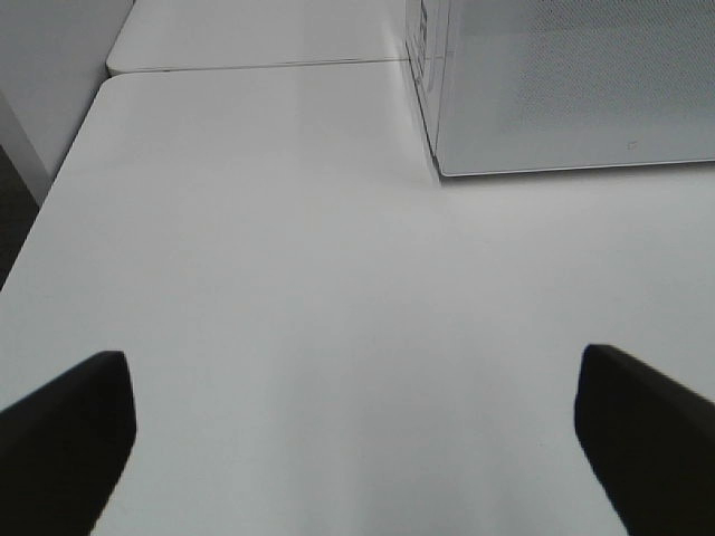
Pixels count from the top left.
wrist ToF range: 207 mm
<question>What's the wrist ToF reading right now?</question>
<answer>The wrist ToF reads 207 mm.</answer>
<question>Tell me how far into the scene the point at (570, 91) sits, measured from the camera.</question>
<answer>Somewhere near 449mm.</answer>
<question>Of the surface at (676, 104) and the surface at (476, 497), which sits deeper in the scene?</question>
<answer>Farther: the surface at (676, 104)</answer>
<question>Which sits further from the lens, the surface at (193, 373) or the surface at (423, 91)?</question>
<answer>My answer is the surface at (423, 91).</answer>
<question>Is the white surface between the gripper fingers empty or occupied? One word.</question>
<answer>Empty</answer>
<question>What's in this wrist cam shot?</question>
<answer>A mostly bare white surface with part of a grey, finely dotted boxy object at the top right, and two dark gripper fingers at the lower left and right edges.</answer>
